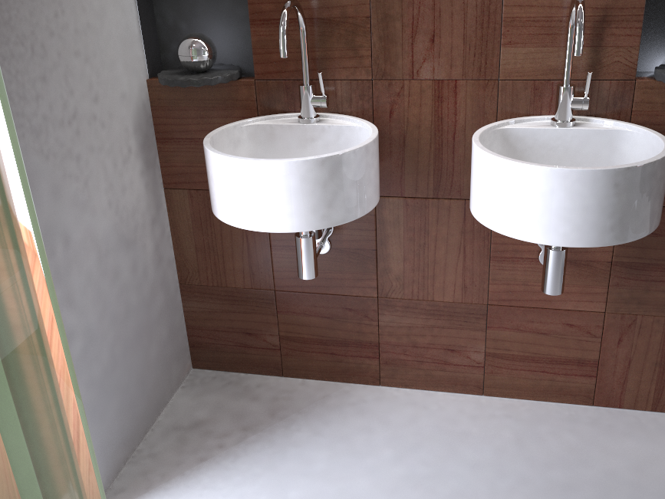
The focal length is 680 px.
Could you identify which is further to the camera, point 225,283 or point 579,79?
point 225,283

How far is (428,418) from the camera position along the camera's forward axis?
1983 mm

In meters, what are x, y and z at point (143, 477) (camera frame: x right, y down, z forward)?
(-0.50, 0.61, 1.83)

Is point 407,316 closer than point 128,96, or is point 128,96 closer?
point 128,96

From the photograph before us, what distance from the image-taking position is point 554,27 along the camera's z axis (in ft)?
5.17

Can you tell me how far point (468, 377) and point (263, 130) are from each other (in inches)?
37.4

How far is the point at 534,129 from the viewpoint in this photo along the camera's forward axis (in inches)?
63.2

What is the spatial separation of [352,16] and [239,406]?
3.86ft

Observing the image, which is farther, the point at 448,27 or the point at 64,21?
the point at 448,27

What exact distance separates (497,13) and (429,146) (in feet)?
1.20

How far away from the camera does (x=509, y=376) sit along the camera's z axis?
2010mm

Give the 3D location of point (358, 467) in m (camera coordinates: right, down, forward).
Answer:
(0.07, 0.58, 1.82)

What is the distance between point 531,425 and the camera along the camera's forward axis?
193 cm

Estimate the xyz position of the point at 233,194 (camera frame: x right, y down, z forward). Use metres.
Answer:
(-0.22, -0.12, 1.51)

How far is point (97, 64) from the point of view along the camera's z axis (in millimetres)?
1638

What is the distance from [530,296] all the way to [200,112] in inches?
41.1

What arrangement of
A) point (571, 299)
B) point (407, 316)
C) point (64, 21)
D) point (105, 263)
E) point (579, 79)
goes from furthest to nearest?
point (407, 316) → point (571, 299) → point (105, 263) → point (579, 79) → point (64, 21)

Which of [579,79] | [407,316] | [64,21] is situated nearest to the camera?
[64,21]

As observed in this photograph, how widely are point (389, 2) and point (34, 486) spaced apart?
1.53 m

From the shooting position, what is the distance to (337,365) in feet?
7.00

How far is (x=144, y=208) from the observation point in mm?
1900

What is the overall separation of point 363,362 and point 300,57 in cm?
94

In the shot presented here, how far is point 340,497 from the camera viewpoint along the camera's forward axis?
1731 millimetres
